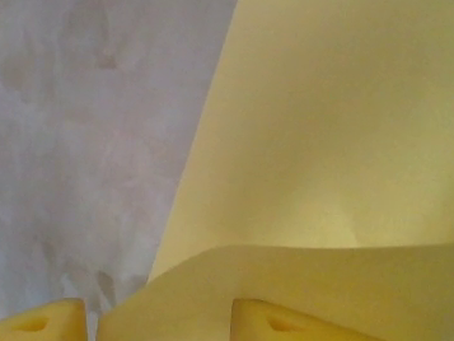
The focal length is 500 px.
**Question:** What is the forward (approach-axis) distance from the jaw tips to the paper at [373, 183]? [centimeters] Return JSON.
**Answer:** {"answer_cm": 0.9}

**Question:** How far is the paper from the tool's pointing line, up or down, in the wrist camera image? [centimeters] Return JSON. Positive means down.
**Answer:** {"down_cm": -2.5}

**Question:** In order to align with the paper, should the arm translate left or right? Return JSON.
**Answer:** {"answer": "right"}

